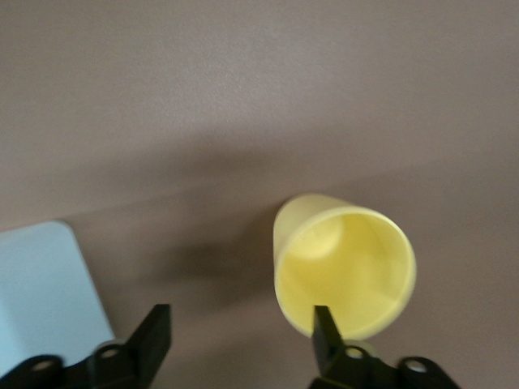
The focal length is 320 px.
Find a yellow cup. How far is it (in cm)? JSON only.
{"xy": [343, 258], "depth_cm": 23.6}
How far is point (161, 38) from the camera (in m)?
0.208
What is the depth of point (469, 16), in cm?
22.2
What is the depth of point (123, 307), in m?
0.255
